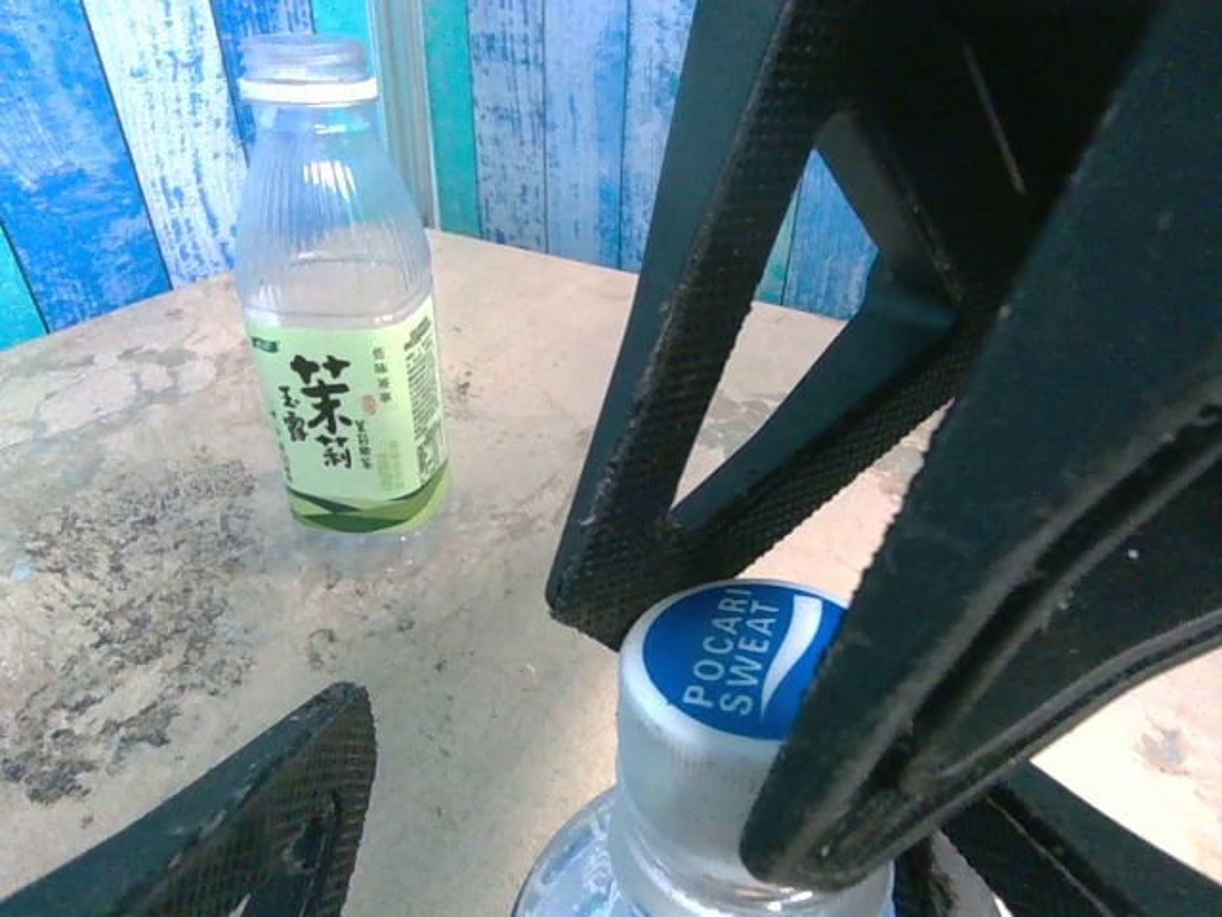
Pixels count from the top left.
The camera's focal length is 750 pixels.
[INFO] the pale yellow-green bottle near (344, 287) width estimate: 64 millimetres
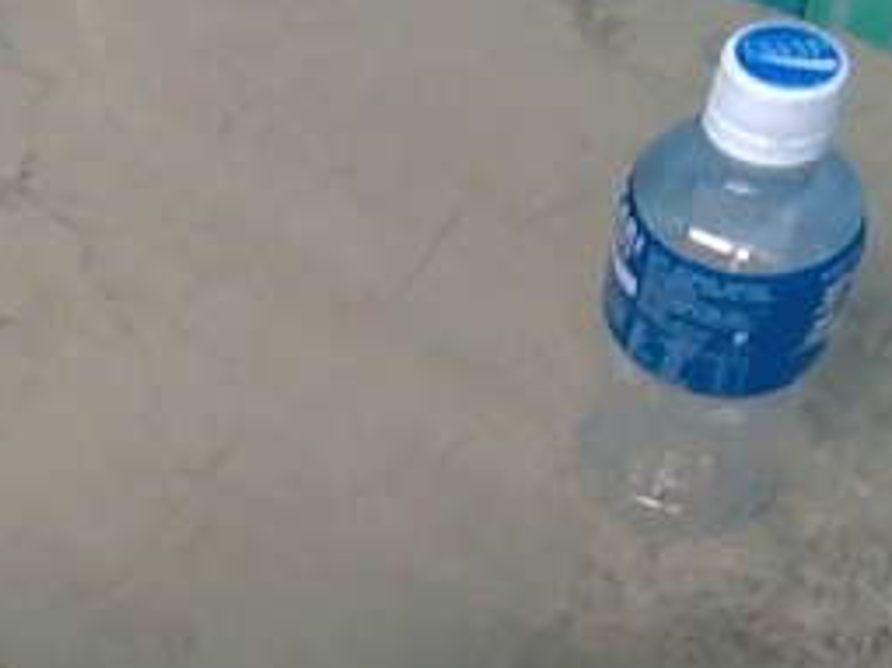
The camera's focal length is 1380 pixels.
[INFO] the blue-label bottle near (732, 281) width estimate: 61 millimetres
